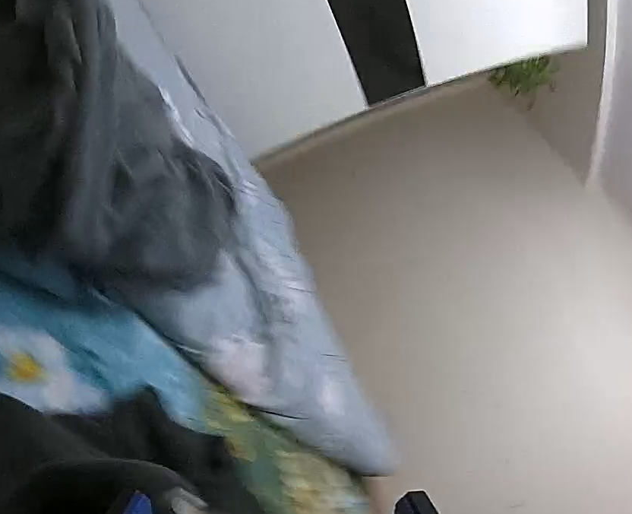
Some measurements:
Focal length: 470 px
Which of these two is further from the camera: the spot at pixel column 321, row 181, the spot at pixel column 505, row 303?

the spot at pixel column 321, row 181

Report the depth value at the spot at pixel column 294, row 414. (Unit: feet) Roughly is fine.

2 ft

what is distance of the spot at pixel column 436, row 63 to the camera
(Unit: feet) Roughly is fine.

6 ft

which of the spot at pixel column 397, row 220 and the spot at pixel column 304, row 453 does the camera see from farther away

the spot at pixel column 397, row 220

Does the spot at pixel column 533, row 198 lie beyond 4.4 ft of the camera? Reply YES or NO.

YES

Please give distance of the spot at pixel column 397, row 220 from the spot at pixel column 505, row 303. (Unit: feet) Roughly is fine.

3 ft

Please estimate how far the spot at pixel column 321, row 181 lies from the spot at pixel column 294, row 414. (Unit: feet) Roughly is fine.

9 ft

